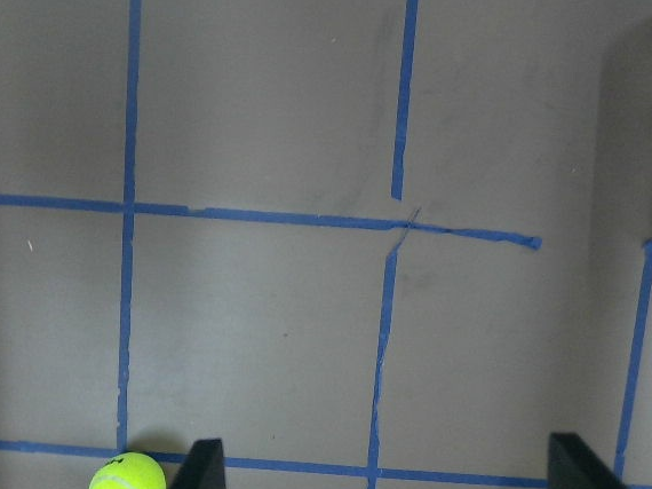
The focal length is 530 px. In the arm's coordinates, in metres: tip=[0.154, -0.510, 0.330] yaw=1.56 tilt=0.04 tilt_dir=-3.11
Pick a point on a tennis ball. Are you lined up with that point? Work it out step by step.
Tennis ball: at (130, 481)
Going straight down, the gripper lands at: (360, 297)
Error right in the image ≈ -0.204 m
Error up in the image ≈ -0.151 m
Image right, in the arm's axes = (cos(yaw), sin(yaw)) = (cos(1.56), sin(1.56)) = (0.011, 1.000)
Image up, in the arm's axes = (-sin(yaw), cos(yaw)) = (-1.000, 0.011)
Move = error right × image right + error up × image up = -0.204 × (0.011, 1.000) + (-0.151) × (-1.000, 0.011) = (0.149, -0.206) m
Target = tip + move = (0.154, -0.510) + (0.149, -0.206) = (0.303, -0.716) m
Length of the move = √(0.149² + (-0.206)²) = 0.254 m
Lined up (within 0.02 m)? 0.254 ≥ 0.02, so no
